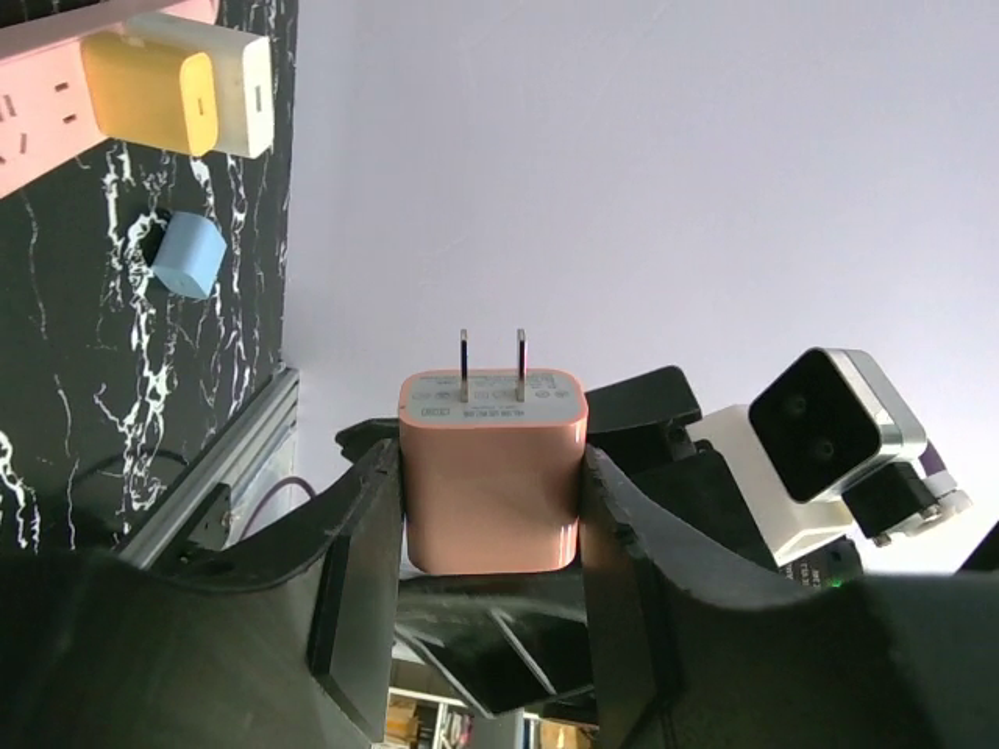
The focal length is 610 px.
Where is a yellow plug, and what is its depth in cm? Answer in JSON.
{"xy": [150, 89], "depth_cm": 25.7}
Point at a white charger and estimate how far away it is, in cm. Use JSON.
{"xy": [241, 55], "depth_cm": 27.6}
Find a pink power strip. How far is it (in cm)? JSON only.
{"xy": [47, 110], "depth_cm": 24.1}
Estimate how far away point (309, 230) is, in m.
0.667
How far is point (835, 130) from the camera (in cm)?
59.6
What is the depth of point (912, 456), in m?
0.186
